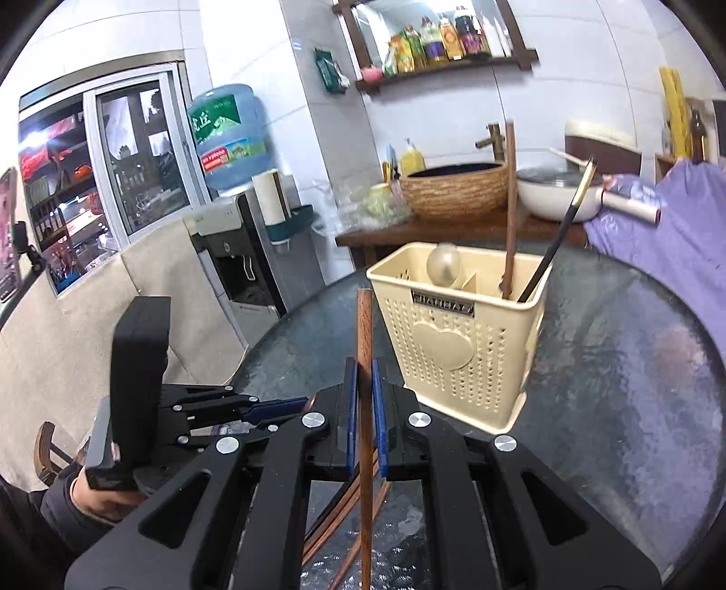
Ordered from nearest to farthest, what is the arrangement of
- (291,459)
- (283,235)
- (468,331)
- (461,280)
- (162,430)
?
1. (291,459)
2. (162,430)
3. (468,331)
4. (461,280)
5. (283,235)

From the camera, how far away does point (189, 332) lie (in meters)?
0.972

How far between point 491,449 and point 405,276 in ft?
0.723

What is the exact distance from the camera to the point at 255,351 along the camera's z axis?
1.508 ft

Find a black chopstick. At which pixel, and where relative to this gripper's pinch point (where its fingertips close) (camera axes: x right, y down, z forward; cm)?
(558, 241), offset (13.8, -7.3, 3.0)

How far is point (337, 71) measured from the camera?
0.795m

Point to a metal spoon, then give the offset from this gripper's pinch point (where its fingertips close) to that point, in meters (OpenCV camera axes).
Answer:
[443,263], offset (0.074, -0.064, 0.120)

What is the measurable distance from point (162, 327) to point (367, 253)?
865 millimetres

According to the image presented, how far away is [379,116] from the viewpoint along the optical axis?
1.062 m

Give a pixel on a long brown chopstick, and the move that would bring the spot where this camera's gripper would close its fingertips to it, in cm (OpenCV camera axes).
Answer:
(365, 344), offset (0.0, -1.3, -0.1)

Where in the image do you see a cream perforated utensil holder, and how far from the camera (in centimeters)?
(462, 336), 19.3 centimeters

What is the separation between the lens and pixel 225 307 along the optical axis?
111.1 centimetres

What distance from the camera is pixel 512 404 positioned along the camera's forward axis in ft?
0.655

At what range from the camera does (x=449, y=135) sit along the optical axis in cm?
97.5

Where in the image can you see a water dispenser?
[235,245]

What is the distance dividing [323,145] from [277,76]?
34.5 cm

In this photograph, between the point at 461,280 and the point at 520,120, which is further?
the point at 520,120

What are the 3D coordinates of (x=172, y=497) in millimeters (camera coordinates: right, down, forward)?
(-45, 49, 41)

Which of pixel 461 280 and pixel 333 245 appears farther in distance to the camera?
pixel 333 245

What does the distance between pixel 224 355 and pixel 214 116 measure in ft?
3.187

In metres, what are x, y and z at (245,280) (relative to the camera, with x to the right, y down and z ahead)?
(-0.450, -0.050, 1.012)

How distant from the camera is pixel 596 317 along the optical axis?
0.300 metres
